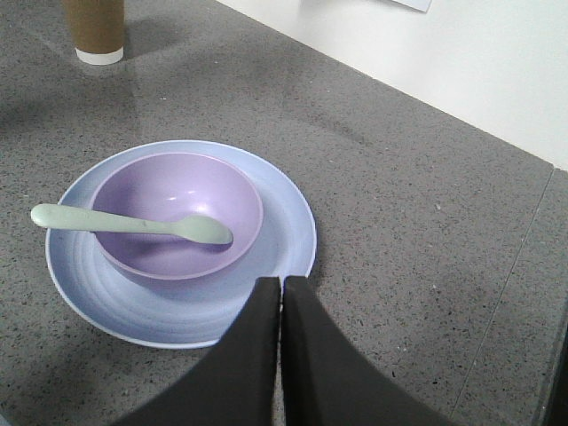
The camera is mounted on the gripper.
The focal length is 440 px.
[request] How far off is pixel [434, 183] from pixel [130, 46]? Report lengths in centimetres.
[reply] 43.8
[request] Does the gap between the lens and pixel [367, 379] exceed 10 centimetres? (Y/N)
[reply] N
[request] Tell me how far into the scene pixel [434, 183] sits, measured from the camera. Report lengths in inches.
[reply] 19.9
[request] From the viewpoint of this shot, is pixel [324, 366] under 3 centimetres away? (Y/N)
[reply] N
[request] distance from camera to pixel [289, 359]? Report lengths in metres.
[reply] 0.090
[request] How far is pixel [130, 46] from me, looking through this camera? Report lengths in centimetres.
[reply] 60.5
